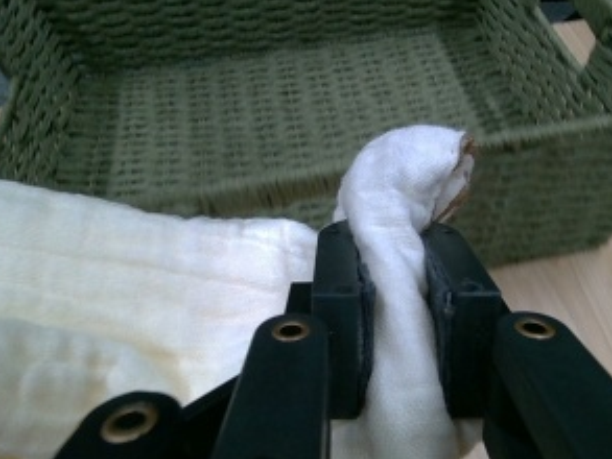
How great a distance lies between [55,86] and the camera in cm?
37.5

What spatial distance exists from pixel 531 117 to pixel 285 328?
0.351 metres

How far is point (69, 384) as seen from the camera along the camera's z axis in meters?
0.088

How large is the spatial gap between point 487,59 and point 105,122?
33.5 centimetres

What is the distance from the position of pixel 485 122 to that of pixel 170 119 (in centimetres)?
25.9

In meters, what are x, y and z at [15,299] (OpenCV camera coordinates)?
(-0.058, 0.014, 0.097)

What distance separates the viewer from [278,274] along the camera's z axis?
9.5cm

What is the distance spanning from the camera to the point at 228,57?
0.423m

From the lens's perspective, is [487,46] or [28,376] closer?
[28,376]

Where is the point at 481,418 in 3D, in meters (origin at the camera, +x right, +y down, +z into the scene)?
(0.029, 0.031, 0.073)

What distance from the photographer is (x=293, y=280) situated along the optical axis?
9.5cm

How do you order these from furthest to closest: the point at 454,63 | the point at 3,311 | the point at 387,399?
1. the point at 454,63
2. the point at 3,311
3. the point at 387,399

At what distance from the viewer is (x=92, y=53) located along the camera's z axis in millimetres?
404

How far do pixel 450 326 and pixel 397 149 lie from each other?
4.0 centimetres

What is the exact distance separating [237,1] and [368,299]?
369 mm

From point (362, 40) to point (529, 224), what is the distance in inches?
10.09

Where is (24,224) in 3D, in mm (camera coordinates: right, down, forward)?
(-60, -1, 103)

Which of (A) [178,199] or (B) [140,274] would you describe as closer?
(B) [140,274]

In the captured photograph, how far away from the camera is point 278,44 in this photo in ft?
1.367

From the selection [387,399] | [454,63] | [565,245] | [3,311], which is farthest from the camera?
[454,63]

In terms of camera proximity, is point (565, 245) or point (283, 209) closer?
point (283, 209)

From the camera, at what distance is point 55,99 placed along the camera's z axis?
0.371m

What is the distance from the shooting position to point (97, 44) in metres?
0.397
